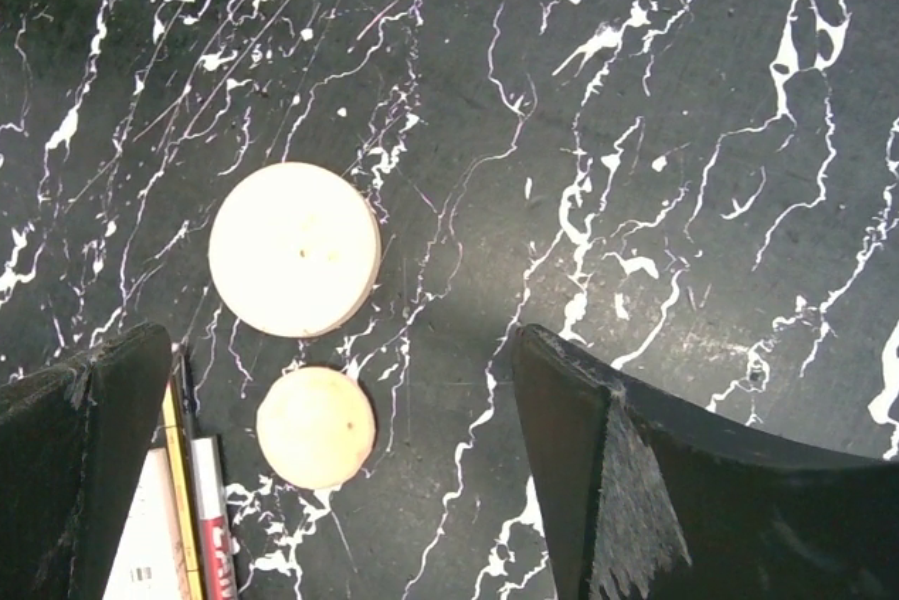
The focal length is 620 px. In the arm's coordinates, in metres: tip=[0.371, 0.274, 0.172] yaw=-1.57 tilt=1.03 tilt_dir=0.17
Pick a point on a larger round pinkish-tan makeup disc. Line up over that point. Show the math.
Larger round pinkish-tan makeup disc: at (294, 248)
Spot straight below the gripper: (433, 341)
Gap right in the picture ≈ -0.067 m
Gap up in the picture ≈ 0.046 m
Picture right, in the arm's axes = (cos(yaw), sin(yaw)) = (cos(-1.57), sin(-1.57)) = (0.001, -1.000)
Picture up, in the arm's axes = (-sin(yaw), cos(yaw)) = (1.000, 0.001)
Move = gap right × picture right + gap up × picture up = -0.067 × (0.001, -1.000) + 0.046 × (1.000, 0.001) = (0.046, 0.067) m
New position = tip + move = (0.371, 0.274) + (0.046, 0.067) = (0.417, 0.341) m
Length of the move = √(0.046² + 0.067²) = 0.081 m
Lined up to begin with (within 0.02 m)? 0.081 ≥ 0.02, so no
